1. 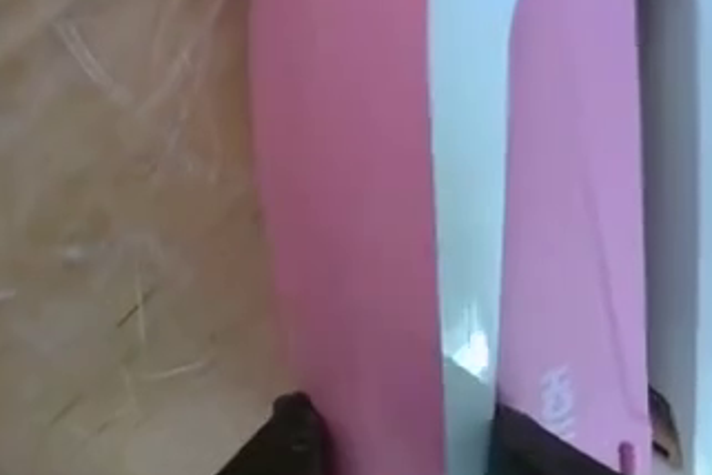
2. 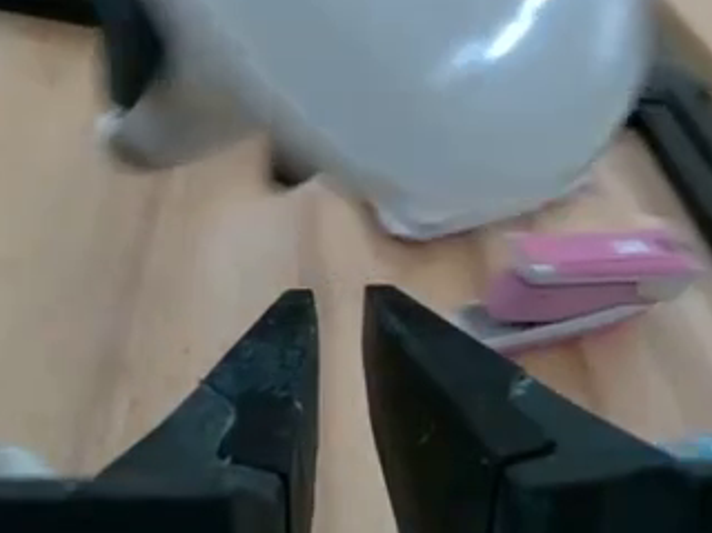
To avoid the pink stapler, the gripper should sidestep left.
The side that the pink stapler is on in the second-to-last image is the right.
